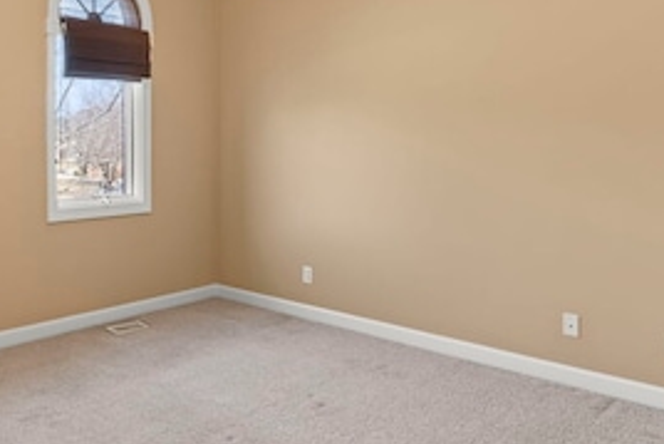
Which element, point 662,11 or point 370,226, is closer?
point 662,11

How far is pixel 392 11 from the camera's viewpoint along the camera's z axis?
436 cm

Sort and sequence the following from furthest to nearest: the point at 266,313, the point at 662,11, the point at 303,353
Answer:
the point at 266,313
the point at 303,353
the point at 662,11

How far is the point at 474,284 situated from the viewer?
4267 millimetres

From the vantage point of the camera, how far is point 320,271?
4870 millimetres

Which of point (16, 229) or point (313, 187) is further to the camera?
point (313, 187)

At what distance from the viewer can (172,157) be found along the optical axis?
193 inches

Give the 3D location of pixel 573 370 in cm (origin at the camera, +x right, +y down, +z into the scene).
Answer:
(113, 71, 401)

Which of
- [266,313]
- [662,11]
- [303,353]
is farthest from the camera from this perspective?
[266,313]

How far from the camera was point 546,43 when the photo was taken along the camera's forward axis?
3884 mm

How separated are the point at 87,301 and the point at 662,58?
3358mm

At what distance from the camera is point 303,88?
4789mm

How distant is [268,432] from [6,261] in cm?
186

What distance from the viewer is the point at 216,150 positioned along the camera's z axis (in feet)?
17.4

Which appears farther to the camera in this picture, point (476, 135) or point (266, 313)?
point (266, 313)

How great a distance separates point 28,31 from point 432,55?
7.77 ft

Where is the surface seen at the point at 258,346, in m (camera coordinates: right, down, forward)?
(-0.46, 0.73, 4.31)

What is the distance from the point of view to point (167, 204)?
4888 mm

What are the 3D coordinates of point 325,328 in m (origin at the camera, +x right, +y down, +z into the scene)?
(-0.08, 0.67, 4.76)

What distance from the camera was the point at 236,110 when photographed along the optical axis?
517cm

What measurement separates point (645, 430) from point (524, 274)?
902 millimetres

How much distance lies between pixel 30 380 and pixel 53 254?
932 mm

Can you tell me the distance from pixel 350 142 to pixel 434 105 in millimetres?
606
